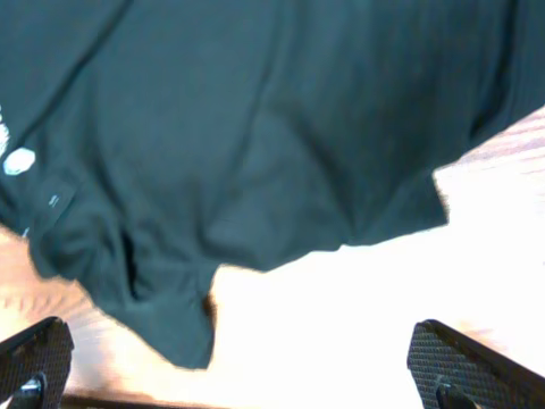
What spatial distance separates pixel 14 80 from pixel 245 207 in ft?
0.817

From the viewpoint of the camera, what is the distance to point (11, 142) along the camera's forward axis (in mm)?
332

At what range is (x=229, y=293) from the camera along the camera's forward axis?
0.393 m

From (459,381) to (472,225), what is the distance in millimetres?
242

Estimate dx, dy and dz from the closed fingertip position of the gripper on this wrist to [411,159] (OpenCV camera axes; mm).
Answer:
(106, -66, 174)

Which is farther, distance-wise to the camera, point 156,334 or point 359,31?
point 156,334

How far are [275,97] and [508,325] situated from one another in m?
0.268

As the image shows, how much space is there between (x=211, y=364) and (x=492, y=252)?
1.085 feet

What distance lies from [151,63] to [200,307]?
247mm

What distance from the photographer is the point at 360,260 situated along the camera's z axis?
33.2cm

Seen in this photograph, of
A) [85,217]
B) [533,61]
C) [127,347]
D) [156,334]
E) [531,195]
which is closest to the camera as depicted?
[533,61]

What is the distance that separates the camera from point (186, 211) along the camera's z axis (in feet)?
1.131

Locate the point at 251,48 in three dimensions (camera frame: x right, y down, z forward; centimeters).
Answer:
(-1.6, -11.8, 27.6)

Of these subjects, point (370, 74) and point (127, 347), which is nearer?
point (370, 74)

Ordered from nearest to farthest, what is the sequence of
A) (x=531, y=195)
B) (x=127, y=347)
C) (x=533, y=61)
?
(x=533, y=61) → (x=531, y=195) → (x=127, y=347)

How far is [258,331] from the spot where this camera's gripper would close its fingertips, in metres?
0.328

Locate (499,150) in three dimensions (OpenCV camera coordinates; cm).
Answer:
(15.4, -3.7, 26.5)

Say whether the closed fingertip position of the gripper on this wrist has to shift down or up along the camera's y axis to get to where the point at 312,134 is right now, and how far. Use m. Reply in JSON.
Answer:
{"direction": "up", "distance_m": 0.087}

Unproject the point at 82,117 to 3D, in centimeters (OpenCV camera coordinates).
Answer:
(-18.6, -8.5, 34.4)

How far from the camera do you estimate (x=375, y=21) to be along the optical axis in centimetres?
24.7

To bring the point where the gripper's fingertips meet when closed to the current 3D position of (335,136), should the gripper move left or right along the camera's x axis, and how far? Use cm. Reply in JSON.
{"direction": "right", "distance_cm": 5.5}

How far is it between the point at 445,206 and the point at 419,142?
60 mm

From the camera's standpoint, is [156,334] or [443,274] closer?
[443,274]

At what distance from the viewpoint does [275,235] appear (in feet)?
1.043

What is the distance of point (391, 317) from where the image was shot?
1.148 feet

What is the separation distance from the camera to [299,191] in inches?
11.63

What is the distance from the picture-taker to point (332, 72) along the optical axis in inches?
10.49
